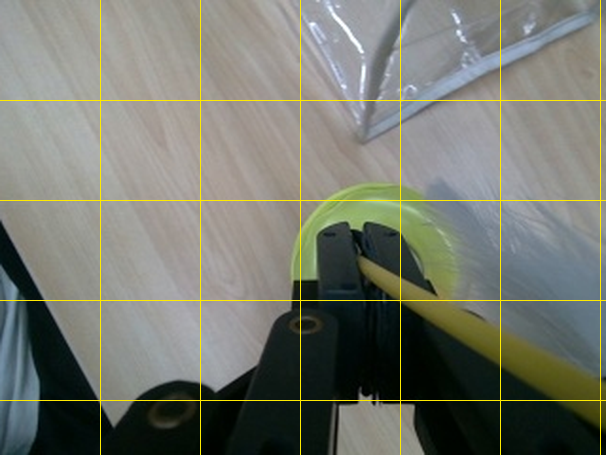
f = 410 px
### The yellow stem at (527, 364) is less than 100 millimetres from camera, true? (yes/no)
yes

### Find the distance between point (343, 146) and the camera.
about 290 millimetres

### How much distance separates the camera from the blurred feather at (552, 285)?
about 286 millimetres

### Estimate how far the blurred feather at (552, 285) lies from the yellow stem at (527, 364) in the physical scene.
about 274 millimetres

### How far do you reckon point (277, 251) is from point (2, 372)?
about 235 millimetres

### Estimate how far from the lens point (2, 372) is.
about 323 millimetres

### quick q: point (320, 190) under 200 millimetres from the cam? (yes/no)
no

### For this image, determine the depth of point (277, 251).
about 287 millimetres

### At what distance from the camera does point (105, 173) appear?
about 290 millimetres

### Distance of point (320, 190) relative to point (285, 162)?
about 32 millimetres

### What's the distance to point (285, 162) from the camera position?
about 290 millimetres

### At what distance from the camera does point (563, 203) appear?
about 287 millimetres

